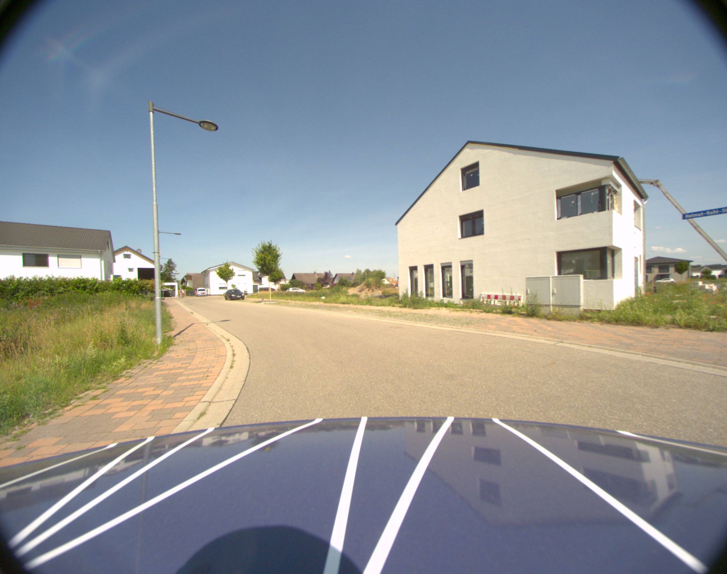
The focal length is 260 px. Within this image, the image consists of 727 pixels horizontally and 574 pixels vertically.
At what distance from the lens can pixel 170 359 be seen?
6123 millimetres

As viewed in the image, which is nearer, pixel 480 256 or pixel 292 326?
pixel 292 326

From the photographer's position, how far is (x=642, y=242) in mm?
14769

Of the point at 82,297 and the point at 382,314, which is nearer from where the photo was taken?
the point at 382,314

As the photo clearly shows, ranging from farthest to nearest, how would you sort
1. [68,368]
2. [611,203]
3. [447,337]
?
[611,203]
[447,337]
[68,368]

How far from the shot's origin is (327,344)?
719 cm

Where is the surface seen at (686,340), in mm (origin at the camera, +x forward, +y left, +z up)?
(5788, -7288, -1147)

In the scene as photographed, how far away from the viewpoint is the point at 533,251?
12.3 m

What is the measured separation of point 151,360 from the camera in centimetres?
585

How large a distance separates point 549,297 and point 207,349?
1071cm

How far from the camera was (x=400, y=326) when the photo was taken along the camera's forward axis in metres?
9.32

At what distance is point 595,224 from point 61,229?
48.8 meters

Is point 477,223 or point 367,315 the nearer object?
point 367,315

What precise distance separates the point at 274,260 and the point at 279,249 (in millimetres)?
1113

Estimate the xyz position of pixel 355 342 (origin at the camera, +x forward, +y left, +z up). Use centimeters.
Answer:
(720, 27, -148)

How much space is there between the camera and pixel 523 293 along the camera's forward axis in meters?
8.93

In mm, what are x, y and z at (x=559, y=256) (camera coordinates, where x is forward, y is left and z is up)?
(11754, -8978, 1542)

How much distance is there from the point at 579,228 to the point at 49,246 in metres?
42.8

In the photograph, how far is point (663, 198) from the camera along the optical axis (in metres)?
12.3

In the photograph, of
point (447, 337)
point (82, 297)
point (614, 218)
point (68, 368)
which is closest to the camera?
point (68, 368)

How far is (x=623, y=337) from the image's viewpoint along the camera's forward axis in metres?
6.32

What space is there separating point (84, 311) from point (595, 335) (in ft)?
65.7

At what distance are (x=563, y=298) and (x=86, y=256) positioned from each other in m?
40.5
